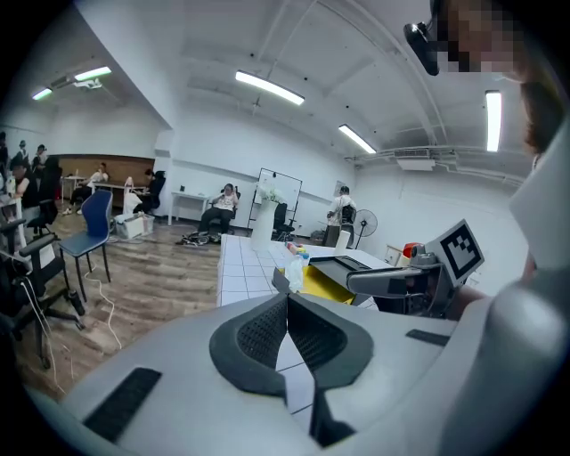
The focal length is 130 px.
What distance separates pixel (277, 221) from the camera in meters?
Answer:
3.24 metres.
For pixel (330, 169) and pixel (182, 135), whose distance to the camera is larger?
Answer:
Pixel (330, 169).
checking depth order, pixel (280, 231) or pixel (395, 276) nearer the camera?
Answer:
Pixel (395, 276).
